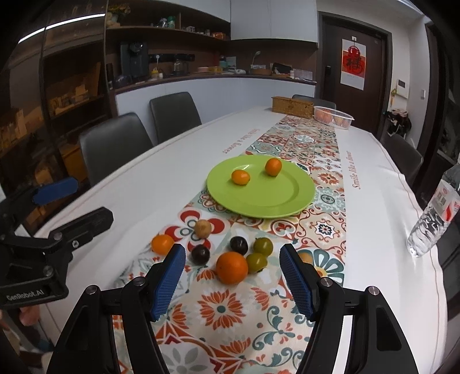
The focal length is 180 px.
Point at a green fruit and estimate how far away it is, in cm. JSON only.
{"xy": [256, 261], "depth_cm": 20.6}
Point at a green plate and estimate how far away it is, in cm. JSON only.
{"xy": [283, 195], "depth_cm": 33.5}
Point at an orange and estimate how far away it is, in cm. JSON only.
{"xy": [232, 269], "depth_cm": 18.8}
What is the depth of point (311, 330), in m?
0.149
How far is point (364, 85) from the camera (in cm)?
144.1
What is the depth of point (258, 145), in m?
0.548
